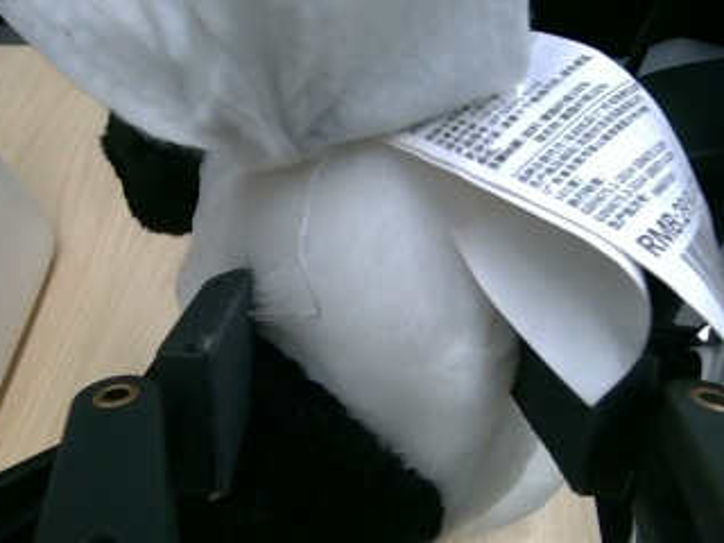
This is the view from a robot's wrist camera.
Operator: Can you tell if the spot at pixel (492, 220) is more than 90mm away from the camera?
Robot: No.
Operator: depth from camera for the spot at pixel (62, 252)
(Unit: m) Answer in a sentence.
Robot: Relative to the camera, the spot at pixel (62, 252) sits at a depth of 0.330m.
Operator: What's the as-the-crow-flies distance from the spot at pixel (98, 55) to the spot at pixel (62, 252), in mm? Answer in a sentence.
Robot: Measured point to point, the spot at pixel (98, 55) and the spot at pixel (62, 252) are 292mm apart.
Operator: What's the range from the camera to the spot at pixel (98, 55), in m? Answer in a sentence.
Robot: From the lens, the spot at pixel (98, 55) is about 0.088m away.
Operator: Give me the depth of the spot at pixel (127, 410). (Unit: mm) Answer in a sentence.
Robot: The camera sees the spot at pixel (127, 410) at a depth of 62mm.
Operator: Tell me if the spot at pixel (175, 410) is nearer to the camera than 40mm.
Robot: No.
